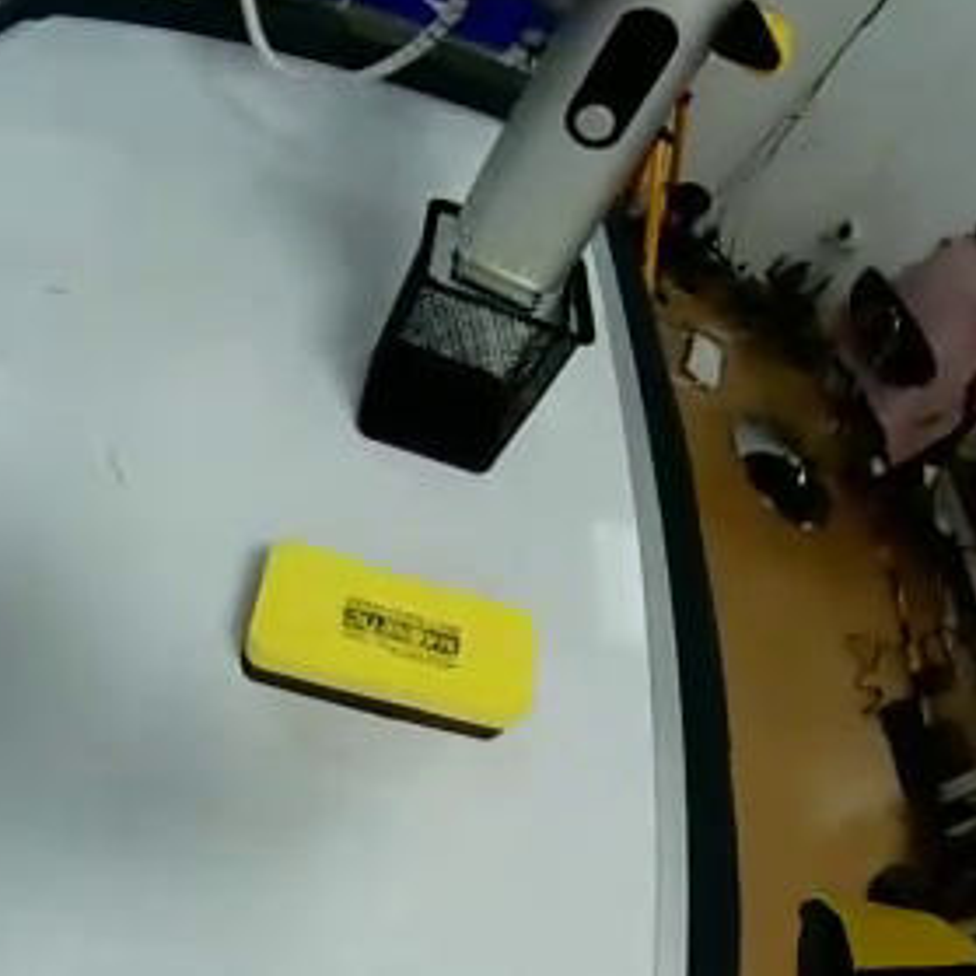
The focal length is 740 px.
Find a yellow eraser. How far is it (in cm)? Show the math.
Pixel: (358, 634)
Edges: (257, 605), (534, 682)
Span in the image = √((534 − 257)² + (682 − 605)²) = 288 px
Real span ≈ 10.9 cm
Depth = focal length × real span ÷ span in the image = 740 × 10.9 ÷ 288 = 28.0 cm
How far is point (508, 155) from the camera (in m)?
0.232
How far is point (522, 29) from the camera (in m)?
1.472
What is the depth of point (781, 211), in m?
2.224
